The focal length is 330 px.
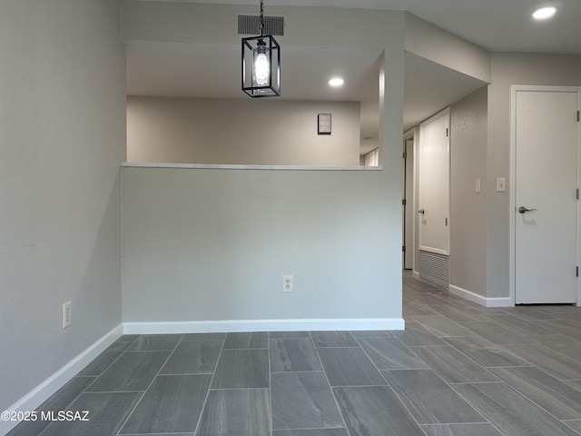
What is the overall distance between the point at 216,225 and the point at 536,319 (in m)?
2.71

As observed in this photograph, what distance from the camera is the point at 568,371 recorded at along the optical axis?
5.80ft

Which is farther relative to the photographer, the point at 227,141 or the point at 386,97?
the point at 227,141

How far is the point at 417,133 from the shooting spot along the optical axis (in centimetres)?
448

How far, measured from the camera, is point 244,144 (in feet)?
12.1

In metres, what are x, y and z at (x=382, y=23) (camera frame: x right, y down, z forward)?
(0.68, -1.44, 2.43)

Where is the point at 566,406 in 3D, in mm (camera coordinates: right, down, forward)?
(1208, 826, 1437)

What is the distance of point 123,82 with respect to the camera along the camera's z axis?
2.35m

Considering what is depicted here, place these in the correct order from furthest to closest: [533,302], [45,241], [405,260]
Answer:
[405,260], [533,302], [45,241]

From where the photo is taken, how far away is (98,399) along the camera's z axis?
148cm

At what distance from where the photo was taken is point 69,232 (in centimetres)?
167

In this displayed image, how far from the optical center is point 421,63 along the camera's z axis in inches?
104

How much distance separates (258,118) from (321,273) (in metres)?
2.09

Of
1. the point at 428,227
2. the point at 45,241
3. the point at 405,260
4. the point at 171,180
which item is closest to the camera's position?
the point at 45,241

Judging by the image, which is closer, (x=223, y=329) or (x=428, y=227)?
(x=223, y=329)

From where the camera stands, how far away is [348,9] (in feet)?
7.89

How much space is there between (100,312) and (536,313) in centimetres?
344

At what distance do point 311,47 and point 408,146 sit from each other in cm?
331

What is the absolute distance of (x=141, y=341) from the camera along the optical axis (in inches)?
85.0

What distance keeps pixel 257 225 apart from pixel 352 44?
1.51 metres

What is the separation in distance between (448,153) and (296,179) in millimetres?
2214

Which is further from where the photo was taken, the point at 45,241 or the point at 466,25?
the point at 466,25

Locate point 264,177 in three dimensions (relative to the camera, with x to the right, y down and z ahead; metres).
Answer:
(-0.19, -0.29, 2.38)
